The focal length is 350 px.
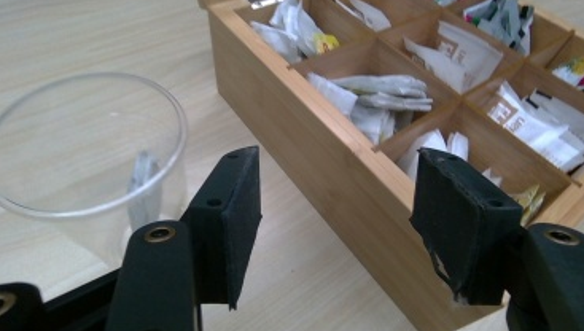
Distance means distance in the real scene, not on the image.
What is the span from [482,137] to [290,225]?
125 mm

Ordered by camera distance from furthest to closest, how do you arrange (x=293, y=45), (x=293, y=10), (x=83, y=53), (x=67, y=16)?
(x=67, y=16) → (x=83, y=53) → (x=293, y=10) → (x=293, y=45)

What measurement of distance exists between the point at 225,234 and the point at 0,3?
41.6cm

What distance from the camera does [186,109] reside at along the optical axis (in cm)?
27.4

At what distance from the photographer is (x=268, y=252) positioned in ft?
0.68

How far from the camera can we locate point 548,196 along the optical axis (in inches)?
6.49

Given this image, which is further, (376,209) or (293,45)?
(293,45)

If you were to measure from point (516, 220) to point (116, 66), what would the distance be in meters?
0.32

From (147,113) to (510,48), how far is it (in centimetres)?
22.4

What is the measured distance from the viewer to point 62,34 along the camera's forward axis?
12.70 inches

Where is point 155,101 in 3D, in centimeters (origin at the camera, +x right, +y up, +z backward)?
(-6.0, 2.8, -15.5)

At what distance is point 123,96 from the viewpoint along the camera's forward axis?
157 millimetres

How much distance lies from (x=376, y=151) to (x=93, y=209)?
4.56 inches

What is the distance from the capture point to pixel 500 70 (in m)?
0.23

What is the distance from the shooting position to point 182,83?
11.46 inches

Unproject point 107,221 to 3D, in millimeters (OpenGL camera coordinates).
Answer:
(-64, -20, -125)

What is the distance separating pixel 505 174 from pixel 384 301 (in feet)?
0.32

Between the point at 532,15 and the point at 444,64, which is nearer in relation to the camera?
the point at 444,64

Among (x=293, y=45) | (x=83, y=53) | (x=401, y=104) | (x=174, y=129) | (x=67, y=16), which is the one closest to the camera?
(x=174, y=129)

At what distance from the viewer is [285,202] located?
0.23m

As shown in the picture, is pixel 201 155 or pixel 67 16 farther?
pixel 67 16

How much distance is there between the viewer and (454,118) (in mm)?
196

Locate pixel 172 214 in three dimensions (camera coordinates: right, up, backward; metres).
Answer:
(-0.052, -0.021, -0.154)
